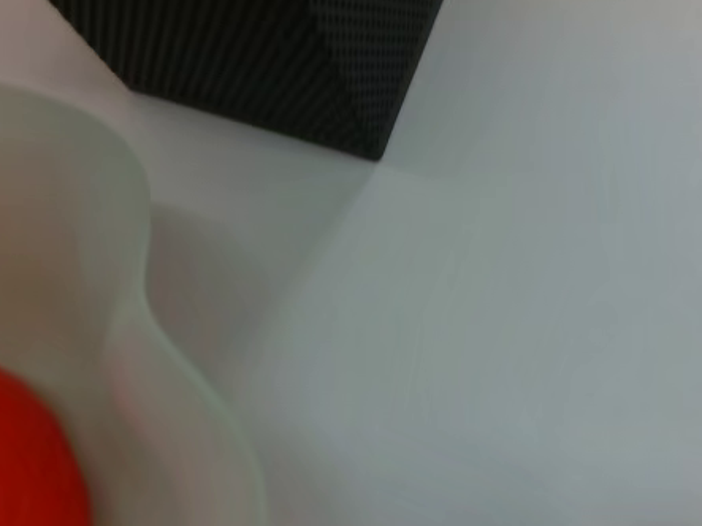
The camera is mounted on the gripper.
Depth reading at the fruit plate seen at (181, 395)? About 17.7 cm
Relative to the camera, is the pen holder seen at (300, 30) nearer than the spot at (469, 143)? Yep
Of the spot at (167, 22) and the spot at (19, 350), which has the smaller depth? The spot at (167, 22)
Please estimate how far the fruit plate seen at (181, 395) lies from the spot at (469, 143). About 9.7 cm
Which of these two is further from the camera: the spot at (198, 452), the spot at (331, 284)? The spot at (331, 284)
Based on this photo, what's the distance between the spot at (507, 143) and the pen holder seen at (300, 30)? About 6.7 cm
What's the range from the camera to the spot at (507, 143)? About 22.9 cm
